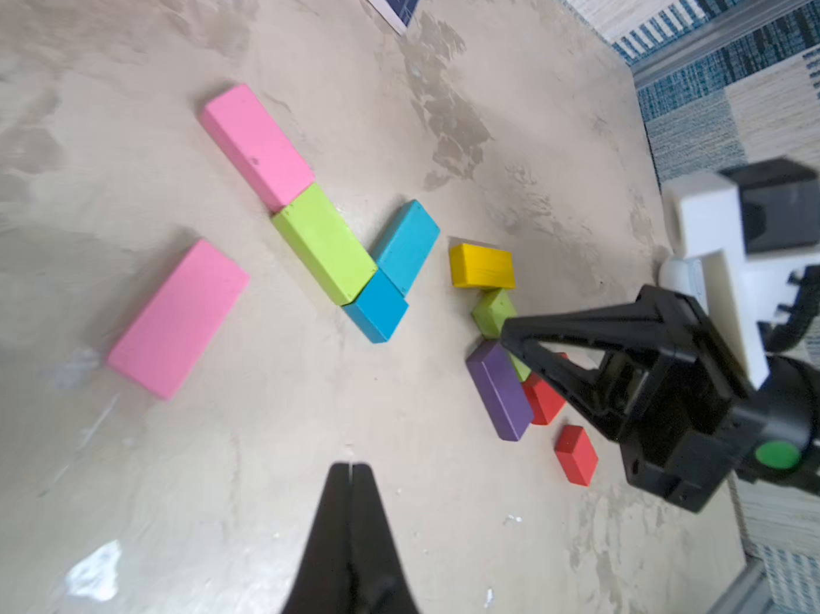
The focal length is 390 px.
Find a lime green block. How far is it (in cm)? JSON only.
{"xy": [309, 222], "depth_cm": 20.7}
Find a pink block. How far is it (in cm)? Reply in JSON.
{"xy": [156, 353], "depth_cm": 15.3}
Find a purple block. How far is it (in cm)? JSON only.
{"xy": [492, 370], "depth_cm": 26.7}
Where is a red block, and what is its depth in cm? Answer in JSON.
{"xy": [574, 449], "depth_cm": 30.6}
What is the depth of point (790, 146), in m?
0.556
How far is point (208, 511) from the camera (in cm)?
16.4
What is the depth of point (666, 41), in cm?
65.7
